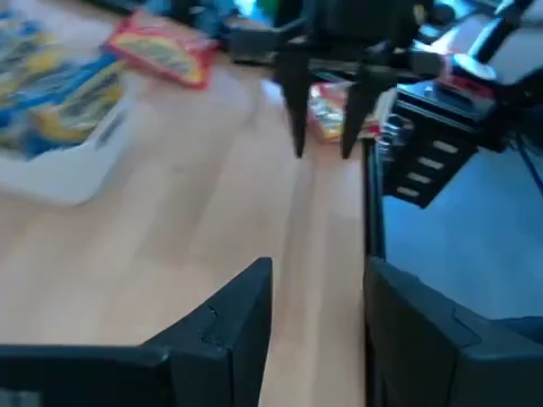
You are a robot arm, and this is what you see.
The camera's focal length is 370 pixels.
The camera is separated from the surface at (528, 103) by 0.610m.
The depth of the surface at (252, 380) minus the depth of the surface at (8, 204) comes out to -0.274m.
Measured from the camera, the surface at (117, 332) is 0.301m away.
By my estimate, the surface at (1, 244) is 0.323m from the camera.
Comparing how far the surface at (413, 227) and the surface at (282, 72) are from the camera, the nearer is the surface at (282, 72).
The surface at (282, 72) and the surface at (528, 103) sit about 0.532m from each other.
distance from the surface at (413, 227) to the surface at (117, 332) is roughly 1.695m
